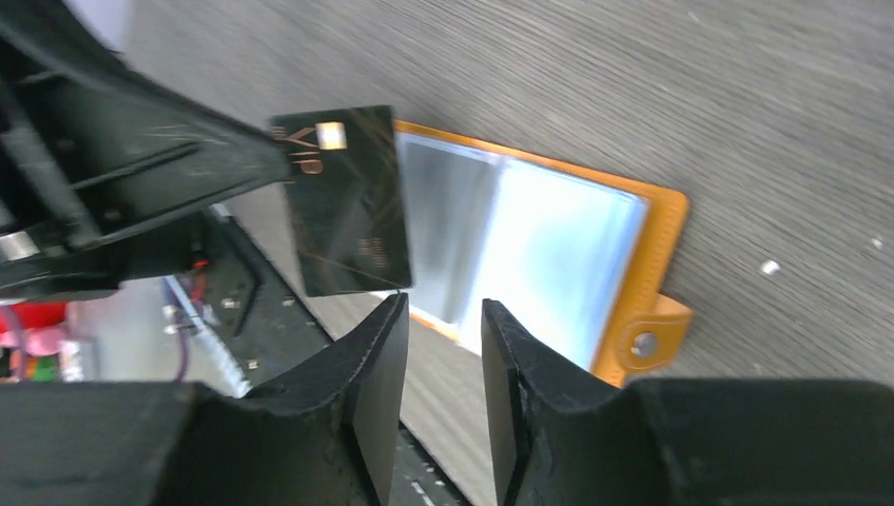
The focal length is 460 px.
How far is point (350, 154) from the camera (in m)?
0.195
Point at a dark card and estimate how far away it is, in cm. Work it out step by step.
Location: (343, 187)
Opposite edges: (331, 110), (353, 293)
Size in pixels = sqrt((353 - 331)^2 + (293 - 110)^2) = 184 px
Physical size: about 8.1 cm
Depth = focal length * physical size / size in pixels = 460 * 8.1 / 184 = 20.2 cm
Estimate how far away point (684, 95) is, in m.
0.172
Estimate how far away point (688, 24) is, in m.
0.169
